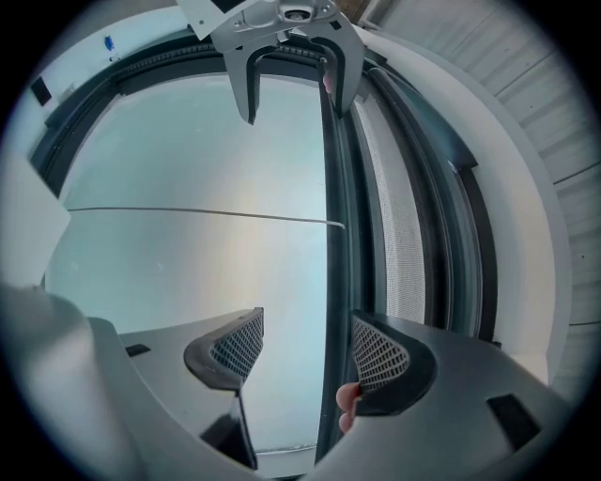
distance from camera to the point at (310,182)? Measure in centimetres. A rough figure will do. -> Looks like 20 centimetres.
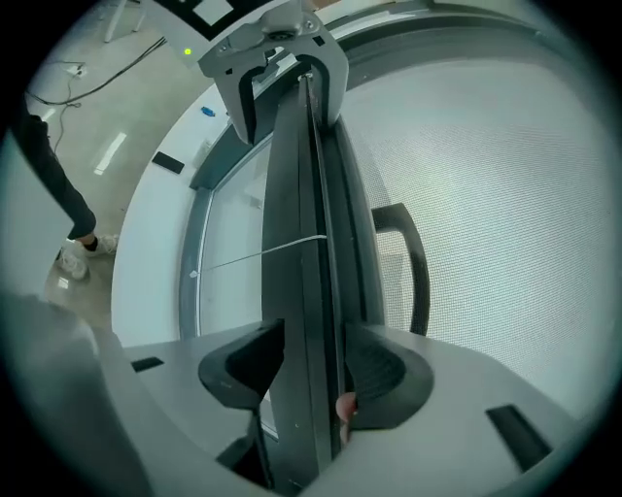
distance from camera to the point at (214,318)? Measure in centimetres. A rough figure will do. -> Looks like 46 centimetres.
